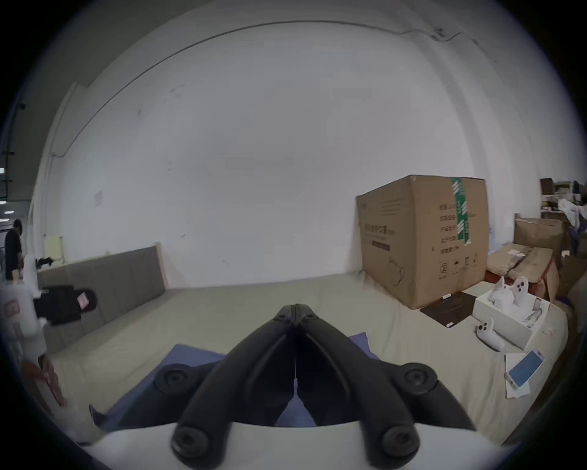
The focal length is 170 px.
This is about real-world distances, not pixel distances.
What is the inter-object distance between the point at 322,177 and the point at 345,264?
600 millimetres

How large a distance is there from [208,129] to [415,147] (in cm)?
161.8

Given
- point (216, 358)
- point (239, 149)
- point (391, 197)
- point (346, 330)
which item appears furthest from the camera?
point (239, 149)

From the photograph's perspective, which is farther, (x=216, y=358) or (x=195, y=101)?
(x=195, y=101)

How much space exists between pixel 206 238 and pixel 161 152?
88.8cm

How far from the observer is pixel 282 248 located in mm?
1122

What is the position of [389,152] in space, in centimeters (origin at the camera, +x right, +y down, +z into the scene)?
(70.7, -60.6, 105.3)

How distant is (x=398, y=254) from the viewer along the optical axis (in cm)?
63.9

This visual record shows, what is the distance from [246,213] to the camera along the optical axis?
1111 millimetres

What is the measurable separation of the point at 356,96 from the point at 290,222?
3.704 feet

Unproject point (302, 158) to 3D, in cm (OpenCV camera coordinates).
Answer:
(6.1, -51.2, 107.9)

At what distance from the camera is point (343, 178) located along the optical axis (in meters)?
1.08

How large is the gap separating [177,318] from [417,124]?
210.7 cm

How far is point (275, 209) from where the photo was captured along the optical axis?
1107mm

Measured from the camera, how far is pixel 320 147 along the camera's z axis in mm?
1070

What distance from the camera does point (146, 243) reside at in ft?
3.72

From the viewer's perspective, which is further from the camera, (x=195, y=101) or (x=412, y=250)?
(x=195, y=101)

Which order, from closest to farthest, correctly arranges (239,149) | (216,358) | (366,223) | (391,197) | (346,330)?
(216,358)
(346,330)
(391,197)
(366,223)
(239,149)

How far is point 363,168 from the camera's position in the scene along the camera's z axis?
107.5 centimetres

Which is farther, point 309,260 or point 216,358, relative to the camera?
point 309,260

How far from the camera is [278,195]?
3.610 ft

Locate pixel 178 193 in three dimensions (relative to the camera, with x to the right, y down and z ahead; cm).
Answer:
(-87.4, -31.4, 110.7)

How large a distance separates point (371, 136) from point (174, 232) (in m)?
1.64
